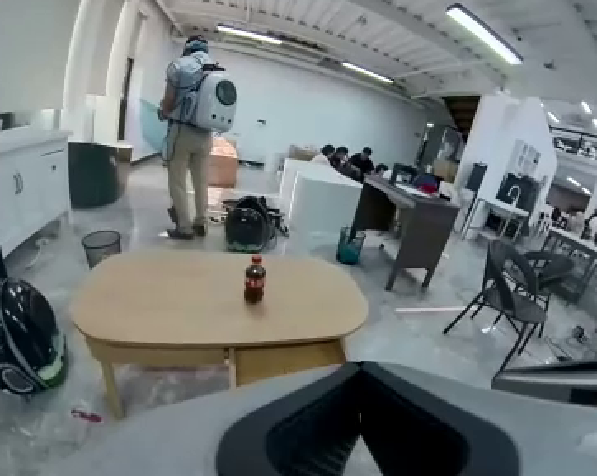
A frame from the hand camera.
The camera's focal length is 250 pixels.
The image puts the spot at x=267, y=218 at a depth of 2.17 meters.
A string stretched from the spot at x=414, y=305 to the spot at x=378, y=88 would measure 5.40 meters.
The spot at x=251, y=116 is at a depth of 5.33 meters.
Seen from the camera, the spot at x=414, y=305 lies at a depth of 1.68 meters.
